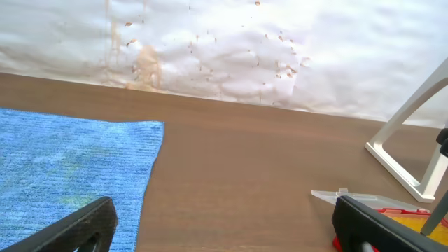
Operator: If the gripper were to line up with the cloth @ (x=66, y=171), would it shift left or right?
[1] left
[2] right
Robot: [1]
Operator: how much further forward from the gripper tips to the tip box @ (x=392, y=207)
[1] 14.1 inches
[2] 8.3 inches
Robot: [2]
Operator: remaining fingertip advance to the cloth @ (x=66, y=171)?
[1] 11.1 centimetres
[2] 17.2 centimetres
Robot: [2]
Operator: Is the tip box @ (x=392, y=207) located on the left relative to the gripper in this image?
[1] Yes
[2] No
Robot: [2]
